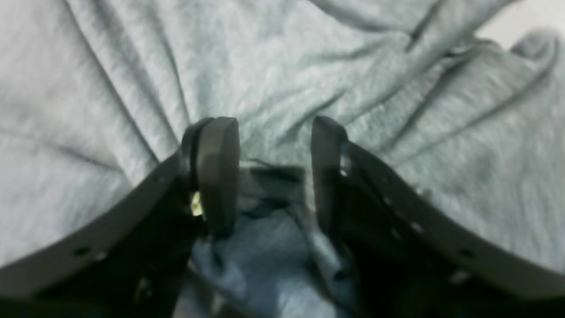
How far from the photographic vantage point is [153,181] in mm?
81

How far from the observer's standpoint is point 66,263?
0.052 m

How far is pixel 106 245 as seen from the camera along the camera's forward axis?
57 millimetres

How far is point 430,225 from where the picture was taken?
0.061 metres

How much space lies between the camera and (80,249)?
5.6 centimetres

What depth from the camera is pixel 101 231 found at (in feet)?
0.204

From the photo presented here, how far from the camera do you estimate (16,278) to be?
0.047 m
